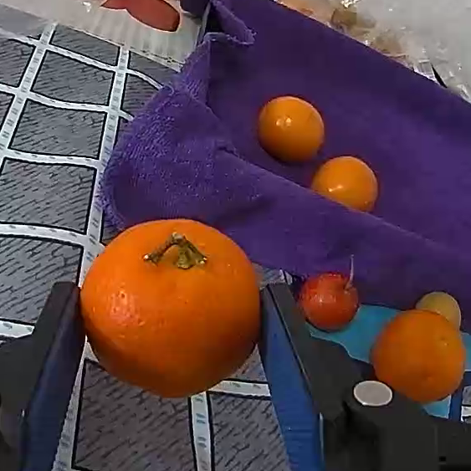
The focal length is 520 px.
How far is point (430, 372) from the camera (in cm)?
16.1
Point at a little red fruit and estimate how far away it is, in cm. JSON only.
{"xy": [329, 299], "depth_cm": 18.2}
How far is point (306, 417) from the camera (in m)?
0.07
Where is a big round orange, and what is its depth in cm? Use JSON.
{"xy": [171, 318], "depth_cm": 9.9}
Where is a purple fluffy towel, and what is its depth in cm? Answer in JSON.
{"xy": [189, 156], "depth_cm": 17.9}
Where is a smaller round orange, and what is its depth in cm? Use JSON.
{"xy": [343, 178], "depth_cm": 22.2}
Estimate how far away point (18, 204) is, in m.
0.18
